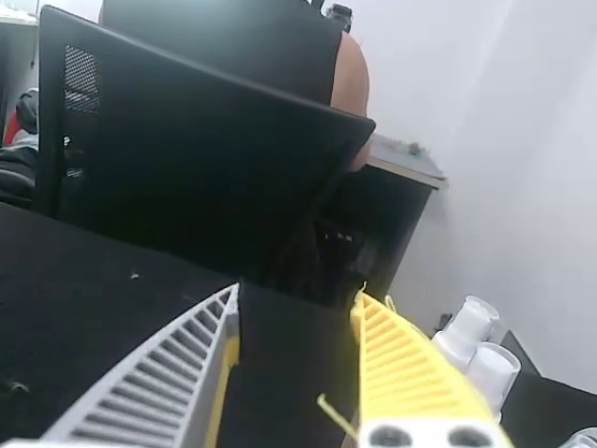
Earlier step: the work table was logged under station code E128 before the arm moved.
The black chair seen at (179,159) — depth, in cm?
The black chair seen at (179,159) lies at roughly 64.8 cm from the camera.

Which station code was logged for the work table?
Station code E128

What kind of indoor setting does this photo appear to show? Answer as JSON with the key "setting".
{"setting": "an office-like room or workspace with pale walls"}

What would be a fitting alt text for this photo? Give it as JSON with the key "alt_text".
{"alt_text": "Grey and yellow ridged gripper fingers over a dark surface, with white containers to the right and a person sitting in a black chair beyond."}

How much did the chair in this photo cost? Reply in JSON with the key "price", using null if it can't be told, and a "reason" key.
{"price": null, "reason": "The photo doesn't show what the chair cost."}

